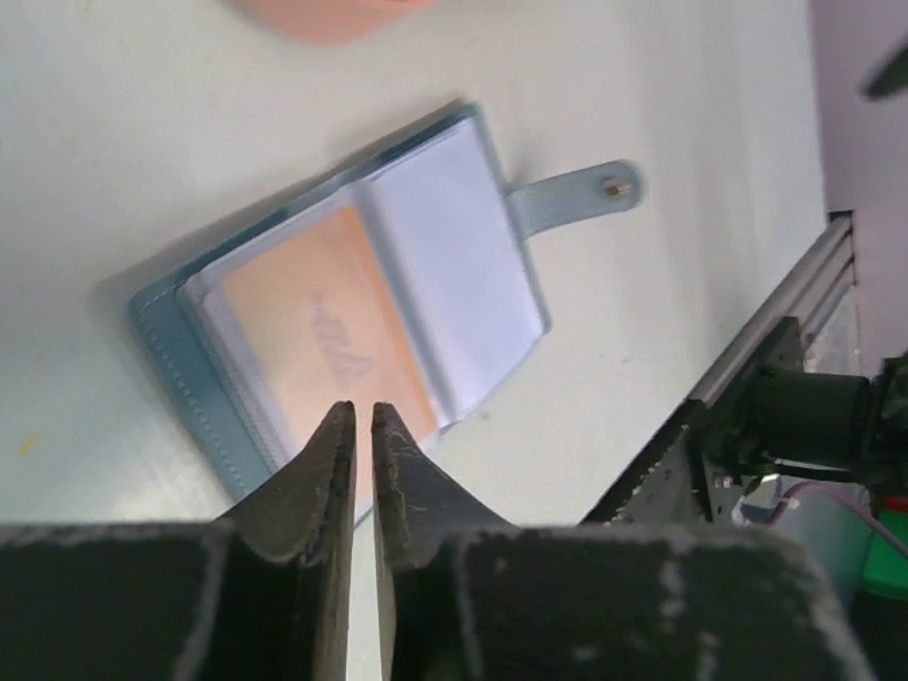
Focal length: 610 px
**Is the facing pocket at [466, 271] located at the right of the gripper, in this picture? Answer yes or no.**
yes

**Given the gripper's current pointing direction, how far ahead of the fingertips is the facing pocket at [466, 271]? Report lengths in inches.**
3.3 in

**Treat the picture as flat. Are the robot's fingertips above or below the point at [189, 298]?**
below

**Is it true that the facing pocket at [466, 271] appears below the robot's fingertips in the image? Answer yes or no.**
no

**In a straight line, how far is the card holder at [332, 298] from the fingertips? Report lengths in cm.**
4.9 cm

